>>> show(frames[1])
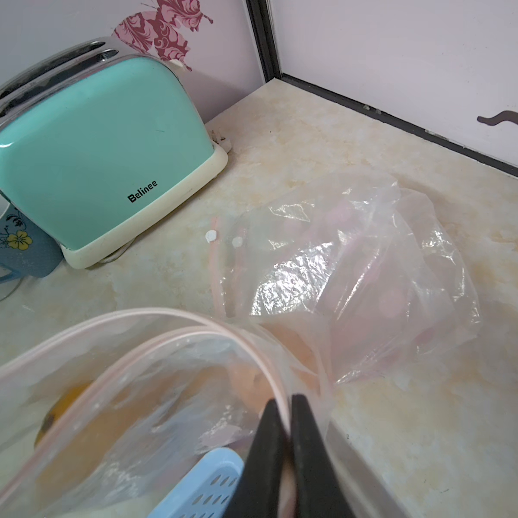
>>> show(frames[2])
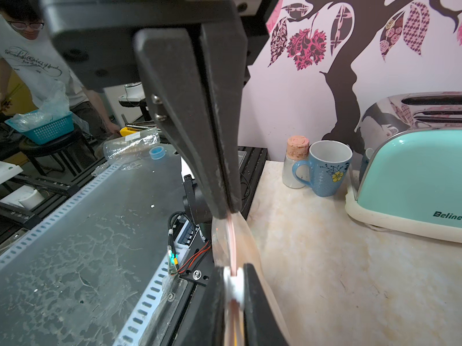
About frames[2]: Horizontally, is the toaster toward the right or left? Right.
